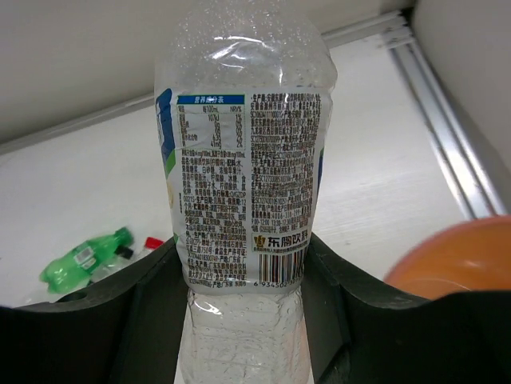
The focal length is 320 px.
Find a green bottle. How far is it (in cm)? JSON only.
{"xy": [68, 271], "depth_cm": 53.6}
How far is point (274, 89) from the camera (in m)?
0.099
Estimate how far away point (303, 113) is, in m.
0.101
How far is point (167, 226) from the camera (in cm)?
58.1
